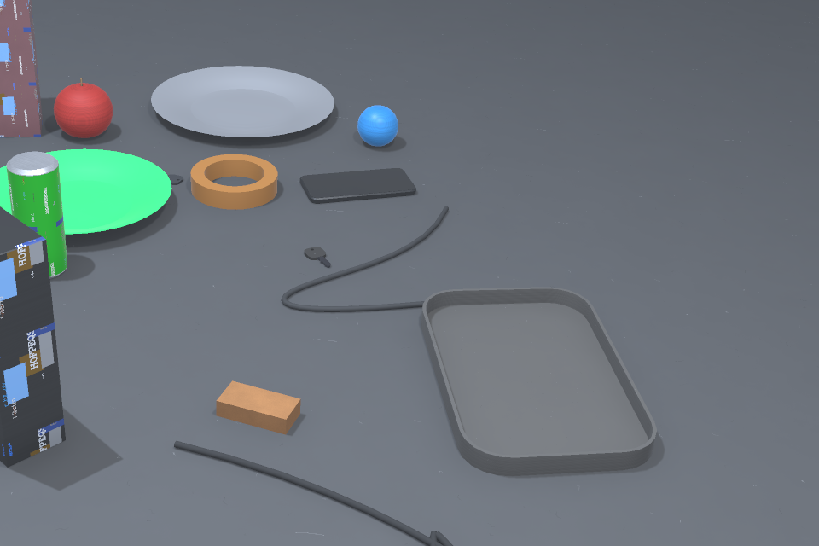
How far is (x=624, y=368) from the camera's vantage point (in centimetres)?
121.1

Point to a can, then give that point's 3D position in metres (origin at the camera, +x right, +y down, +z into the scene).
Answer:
[39,202], at (-0.391, -0.074, 1.266)

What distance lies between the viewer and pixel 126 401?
114.3cm

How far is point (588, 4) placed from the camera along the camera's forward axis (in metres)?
2.292

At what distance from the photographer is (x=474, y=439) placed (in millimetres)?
1125

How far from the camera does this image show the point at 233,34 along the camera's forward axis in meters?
2.018

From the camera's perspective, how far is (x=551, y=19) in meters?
2.203

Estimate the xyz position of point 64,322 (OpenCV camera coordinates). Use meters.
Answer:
(-0.360, 0.052, 1.249)

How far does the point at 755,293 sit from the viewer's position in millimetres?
1399

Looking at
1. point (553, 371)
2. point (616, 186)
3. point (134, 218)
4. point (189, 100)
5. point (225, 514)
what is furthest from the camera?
point (189, 100)

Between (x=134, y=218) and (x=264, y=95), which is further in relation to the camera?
(x=264, y=95)

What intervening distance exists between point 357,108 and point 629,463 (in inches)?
33.35

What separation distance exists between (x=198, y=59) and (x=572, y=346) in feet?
3.013

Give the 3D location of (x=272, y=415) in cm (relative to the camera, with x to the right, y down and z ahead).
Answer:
(-12.7, 13.2, 111.2)

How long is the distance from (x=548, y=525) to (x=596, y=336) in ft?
1.002

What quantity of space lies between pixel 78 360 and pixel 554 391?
477mm

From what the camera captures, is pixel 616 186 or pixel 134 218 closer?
pixel 134 218

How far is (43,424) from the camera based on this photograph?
1059 millimetres

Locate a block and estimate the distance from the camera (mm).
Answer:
[258, 407], 1120 mm
